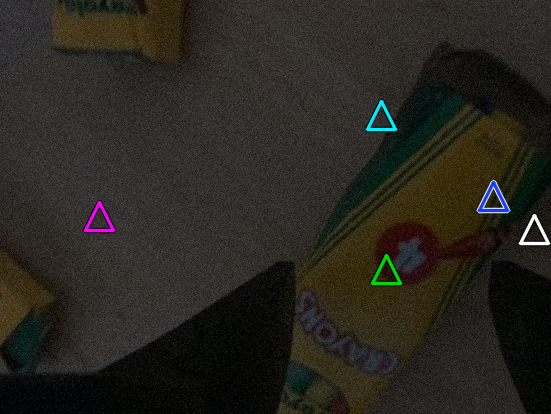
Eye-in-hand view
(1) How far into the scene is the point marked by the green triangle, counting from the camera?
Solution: 10 cm
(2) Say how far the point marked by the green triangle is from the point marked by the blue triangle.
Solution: 3 cm
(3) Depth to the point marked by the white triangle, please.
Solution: 10 cm
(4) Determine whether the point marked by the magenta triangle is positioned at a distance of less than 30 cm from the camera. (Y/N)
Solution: Y
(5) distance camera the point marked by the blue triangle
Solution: 9 cm
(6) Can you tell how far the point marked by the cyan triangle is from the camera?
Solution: 12 cm
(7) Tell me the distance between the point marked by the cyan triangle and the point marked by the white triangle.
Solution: 5 cm
